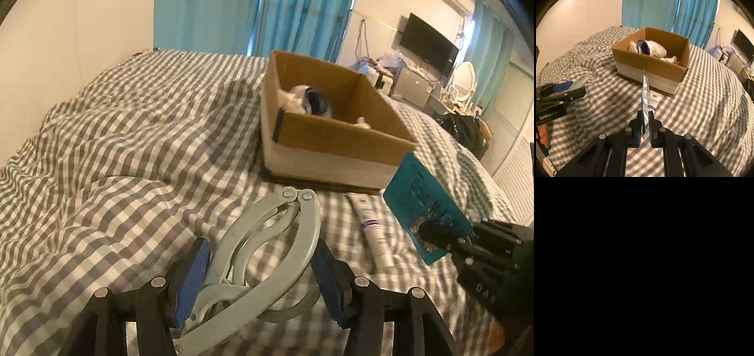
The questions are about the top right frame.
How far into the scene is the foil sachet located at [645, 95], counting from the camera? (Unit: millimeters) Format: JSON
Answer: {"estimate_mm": 105}
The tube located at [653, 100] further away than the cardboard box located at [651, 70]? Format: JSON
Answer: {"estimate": true}
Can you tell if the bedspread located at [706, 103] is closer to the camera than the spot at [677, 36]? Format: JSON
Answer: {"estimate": true}
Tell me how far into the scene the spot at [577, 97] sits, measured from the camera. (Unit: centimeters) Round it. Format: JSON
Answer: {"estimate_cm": 11}
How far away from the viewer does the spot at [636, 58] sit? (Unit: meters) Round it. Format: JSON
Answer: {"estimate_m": 0.17}
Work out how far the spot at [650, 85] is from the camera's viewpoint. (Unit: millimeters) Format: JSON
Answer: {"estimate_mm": 219}
